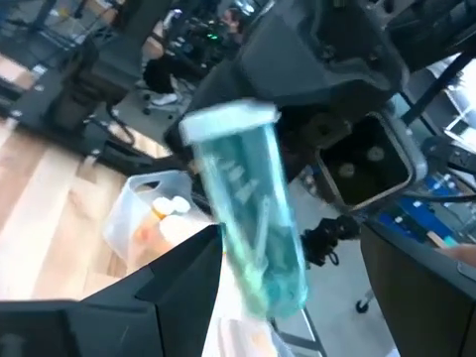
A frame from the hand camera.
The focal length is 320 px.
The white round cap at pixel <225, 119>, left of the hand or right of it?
left
